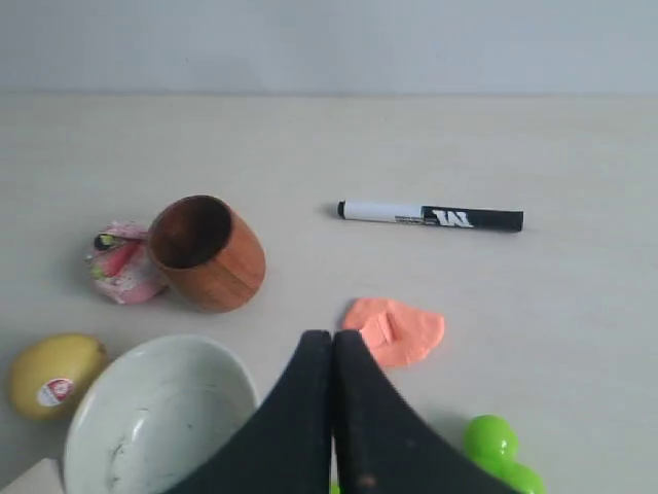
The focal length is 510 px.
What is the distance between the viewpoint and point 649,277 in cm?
35.8

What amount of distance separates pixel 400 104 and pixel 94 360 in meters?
0.345

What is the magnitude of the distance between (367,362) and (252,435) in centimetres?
3.0

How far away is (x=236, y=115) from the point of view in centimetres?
52.9

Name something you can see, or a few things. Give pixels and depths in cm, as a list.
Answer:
- pressed dent (396, 329): 36.6 cm

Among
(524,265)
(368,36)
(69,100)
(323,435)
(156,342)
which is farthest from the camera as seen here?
(69,100)

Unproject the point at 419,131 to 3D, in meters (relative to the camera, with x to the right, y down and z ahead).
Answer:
(0.086, -0.089, 0.469)

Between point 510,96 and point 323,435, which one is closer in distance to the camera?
point 323,435

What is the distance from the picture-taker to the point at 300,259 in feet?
1.390

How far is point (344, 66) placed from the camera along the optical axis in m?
0.481

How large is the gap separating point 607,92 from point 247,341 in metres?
0.371

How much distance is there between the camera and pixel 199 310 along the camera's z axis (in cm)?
41.8

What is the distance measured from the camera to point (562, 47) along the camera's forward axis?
0.415 meters

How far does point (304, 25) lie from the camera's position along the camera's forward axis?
1.471 ft

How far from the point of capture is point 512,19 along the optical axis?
0.402 meters

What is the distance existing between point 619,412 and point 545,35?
0.283 metres

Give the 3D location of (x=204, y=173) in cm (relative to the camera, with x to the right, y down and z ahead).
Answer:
(-12.1, -5.3, 49.7)

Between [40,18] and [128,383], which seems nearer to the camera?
[128,383]
